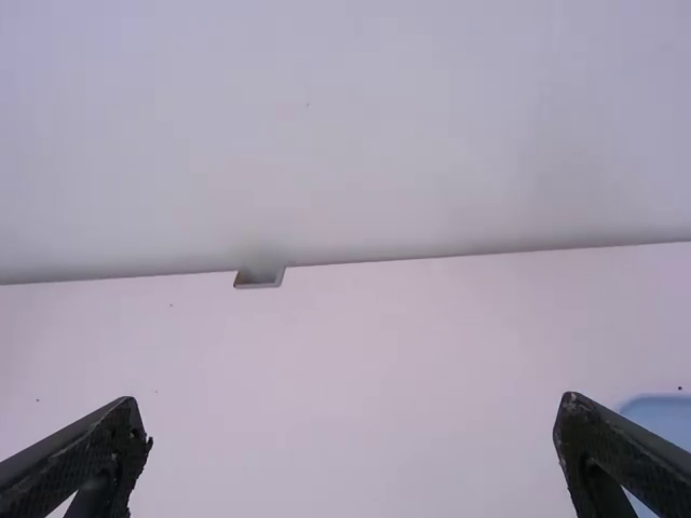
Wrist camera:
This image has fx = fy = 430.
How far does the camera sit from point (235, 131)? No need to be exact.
Approx. 44 centimetres.
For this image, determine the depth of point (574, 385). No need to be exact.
Approx. 36 centimetres.
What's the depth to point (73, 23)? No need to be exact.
Approx. 38 centimetres.
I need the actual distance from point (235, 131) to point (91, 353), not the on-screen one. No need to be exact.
Approx. 32 centimetres.
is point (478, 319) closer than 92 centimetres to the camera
Yes.
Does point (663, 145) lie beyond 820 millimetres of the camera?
No.
